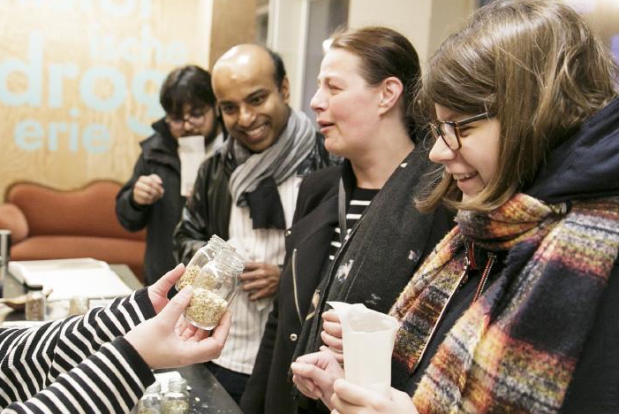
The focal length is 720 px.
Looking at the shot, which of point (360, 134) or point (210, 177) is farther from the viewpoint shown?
point (210, 177)

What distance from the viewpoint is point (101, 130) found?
247 inches

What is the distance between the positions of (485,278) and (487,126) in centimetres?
25

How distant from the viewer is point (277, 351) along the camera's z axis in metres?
2.09

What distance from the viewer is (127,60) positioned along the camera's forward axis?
6357 millimetres

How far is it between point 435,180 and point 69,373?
977 mm

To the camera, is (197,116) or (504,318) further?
(197,116)

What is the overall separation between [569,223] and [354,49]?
1.08m

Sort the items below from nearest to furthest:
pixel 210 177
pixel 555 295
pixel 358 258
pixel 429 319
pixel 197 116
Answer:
pixel 555 295, pixel 429 319, pixel 358 258, pixel 210 177, pixel 197 116

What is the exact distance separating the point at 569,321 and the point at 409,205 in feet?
2.59

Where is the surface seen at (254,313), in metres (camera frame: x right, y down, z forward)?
(-0.19, 0.36, 2.43)

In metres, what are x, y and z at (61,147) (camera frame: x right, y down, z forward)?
(-2.19, -0.53, 6.16)

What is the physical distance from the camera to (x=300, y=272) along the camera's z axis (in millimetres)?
2049

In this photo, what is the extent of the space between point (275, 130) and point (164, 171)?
1.19 m

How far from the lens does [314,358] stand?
134cm

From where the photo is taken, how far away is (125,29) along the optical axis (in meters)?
6.33

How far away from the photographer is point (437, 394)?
1144 mm

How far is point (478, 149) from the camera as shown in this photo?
1178 millimetres

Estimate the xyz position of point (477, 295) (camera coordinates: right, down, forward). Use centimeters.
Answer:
(27, 15, 123)

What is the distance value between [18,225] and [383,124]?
450 cm

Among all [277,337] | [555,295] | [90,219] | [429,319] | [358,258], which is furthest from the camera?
[90,219]

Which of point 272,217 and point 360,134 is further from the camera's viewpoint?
point 272,217

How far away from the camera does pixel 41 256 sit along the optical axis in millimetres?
5660
